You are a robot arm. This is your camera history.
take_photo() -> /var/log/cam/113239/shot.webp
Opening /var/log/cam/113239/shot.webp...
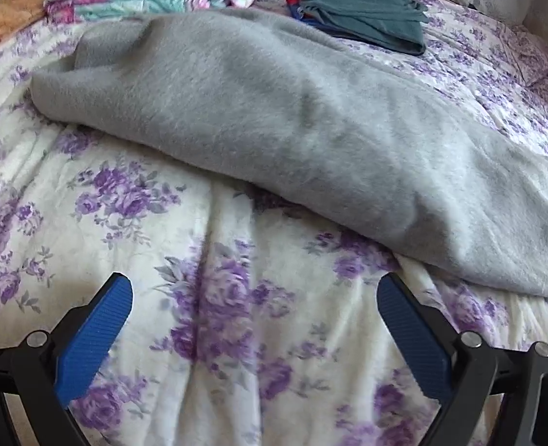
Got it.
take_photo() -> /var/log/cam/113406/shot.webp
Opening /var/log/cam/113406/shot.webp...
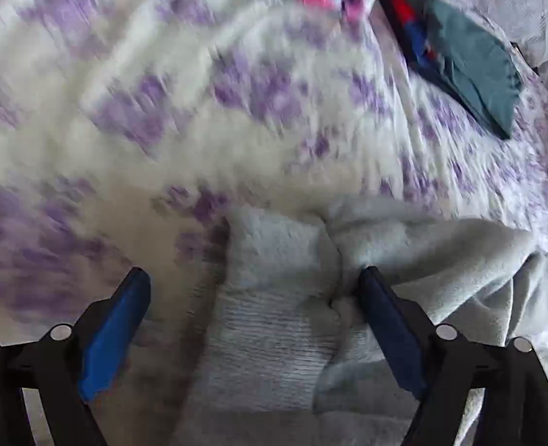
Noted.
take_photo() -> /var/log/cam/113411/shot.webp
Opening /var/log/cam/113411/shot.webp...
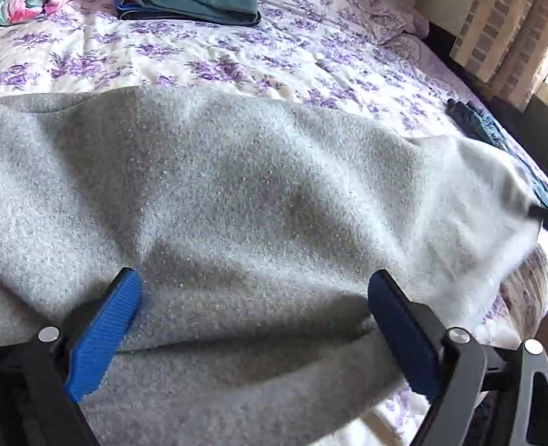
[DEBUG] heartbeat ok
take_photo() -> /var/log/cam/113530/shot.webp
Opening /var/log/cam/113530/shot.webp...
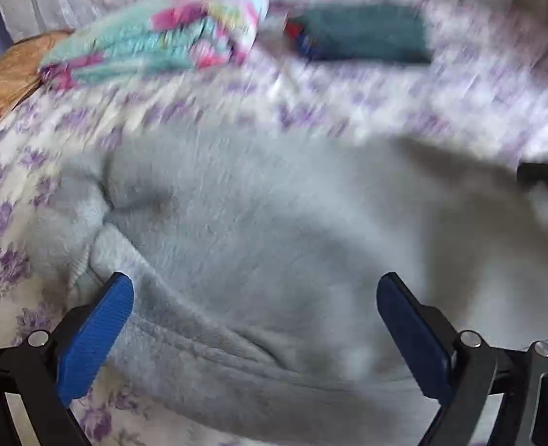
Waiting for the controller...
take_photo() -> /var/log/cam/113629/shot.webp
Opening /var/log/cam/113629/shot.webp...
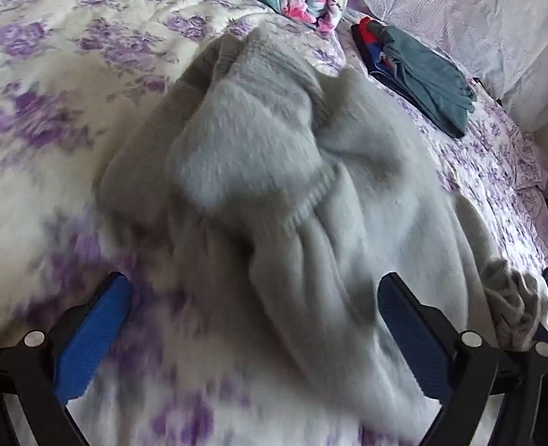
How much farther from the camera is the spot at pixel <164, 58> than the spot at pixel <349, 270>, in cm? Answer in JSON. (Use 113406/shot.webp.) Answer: {"result_cm": 2.9}
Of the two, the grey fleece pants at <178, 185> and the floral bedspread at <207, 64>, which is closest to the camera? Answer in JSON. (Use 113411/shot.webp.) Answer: {"result": "grey fleece pants"}
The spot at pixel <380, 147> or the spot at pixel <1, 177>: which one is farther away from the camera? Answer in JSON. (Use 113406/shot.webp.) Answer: {"result": "spot at pixel <380, 147>"}
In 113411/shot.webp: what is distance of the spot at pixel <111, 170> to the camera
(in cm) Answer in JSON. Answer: {"result_cm": 11.1}
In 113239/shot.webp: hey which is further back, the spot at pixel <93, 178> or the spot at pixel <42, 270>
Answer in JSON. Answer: {"result": "spot at pixel <93, 178>"}
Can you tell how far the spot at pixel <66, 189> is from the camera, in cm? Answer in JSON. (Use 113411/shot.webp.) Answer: {"result_cm": 10.1}
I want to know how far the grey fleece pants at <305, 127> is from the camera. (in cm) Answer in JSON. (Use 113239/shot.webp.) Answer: {"result_cm": 13.7}
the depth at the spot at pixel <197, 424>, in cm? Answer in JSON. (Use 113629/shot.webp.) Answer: {"result_cm": 7.9}
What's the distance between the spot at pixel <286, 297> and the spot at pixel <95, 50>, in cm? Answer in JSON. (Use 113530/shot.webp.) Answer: {"result_cm": 55.5}
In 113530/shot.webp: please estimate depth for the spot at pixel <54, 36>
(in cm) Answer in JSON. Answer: {"result_cm": 53.1}
